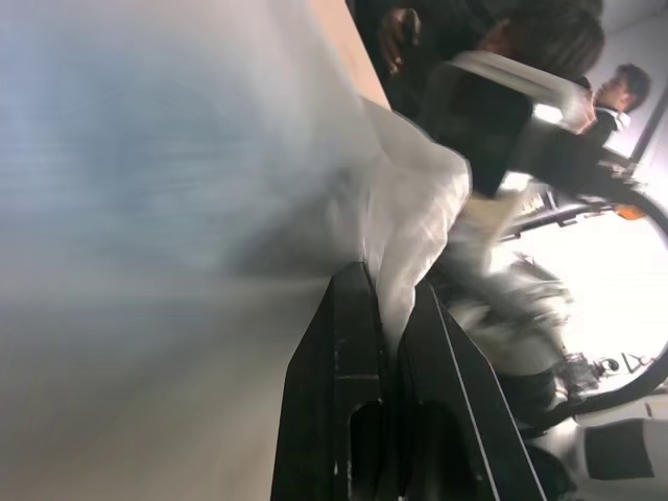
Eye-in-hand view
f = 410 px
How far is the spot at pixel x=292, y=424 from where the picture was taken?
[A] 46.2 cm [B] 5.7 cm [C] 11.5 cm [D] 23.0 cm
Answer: B
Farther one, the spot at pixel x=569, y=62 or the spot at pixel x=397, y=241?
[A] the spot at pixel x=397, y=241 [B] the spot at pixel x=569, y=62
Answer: B
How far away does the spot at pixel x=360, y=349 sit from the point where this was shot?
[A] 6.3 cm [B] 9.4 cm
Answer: A
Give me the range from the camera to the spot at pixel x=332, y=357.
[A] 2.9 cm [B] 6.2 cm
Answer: B
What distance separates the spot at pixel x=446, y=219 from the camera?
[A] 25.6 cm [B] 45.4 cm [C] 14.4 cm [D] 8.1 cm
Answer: D
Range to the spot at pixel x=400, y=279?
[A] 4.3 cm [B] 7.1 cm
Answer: B
